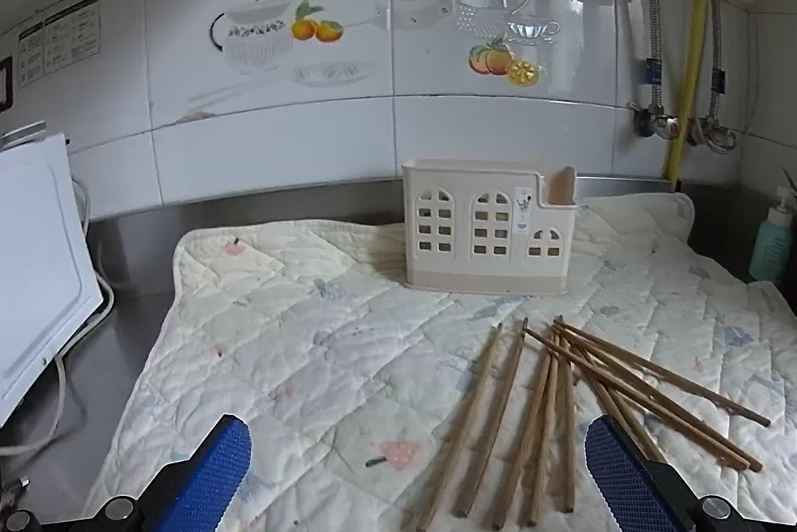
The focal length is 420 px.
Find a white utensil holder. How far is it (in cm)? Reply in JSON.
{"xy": [488, 228], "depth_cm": 44.5}
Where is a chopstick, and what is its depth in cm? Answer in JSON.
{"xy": [458, 439], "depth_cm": 27.8}
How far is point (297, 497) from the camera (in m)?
0.23
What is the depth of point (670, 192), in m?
0.58
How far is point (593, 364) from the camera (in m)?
0.35
